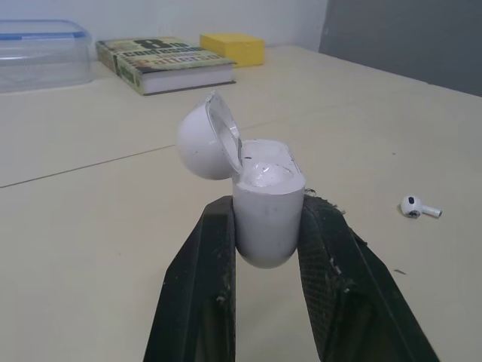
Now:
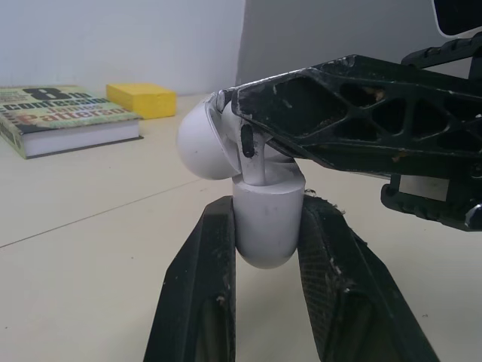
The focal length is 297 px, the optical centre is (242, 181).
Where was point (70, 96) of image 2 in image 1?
[171, 46]
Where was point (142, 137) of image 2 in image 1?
[235, 82]
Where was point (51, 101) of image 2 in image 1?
[157, 49]
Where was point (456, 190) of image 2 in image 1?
moved
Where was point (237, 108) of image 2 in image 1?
moved
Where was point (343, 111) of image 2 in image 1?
moved
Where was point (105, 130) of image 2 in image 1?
[204, 74]
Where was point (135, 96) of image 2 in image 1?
[228, 43]
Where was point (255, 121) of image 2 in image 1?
moved
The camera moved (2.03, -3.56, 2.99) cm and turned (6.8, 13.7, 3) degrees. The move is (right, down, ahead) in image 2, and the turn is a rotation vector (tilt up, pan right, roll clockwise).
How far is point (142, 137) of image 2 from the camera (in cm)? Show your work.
Same point in image 1: (235, 82)
Lens distortion: small
Corrected for the turn = (235, 82) rotated by (-6.8, -13.7, -3) degrees = (159, 120)
Parallax in x = 159 − 142 = 17 px
Pixels from centre = 159 − 242 = -83 px
Depth = (focal length × move right − pixels from centre × move ahead) / parallax = (297 × 2.03 − (-83) × 2.99) / 17 = (602.91 − (-248.17)) / 17 = 851.08 / 17 = 50.1 cm
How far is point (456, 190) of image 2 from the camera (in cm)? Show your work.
Same point in image 1: it moved, so can't triangulate
Depth ≈ 8.4 cm
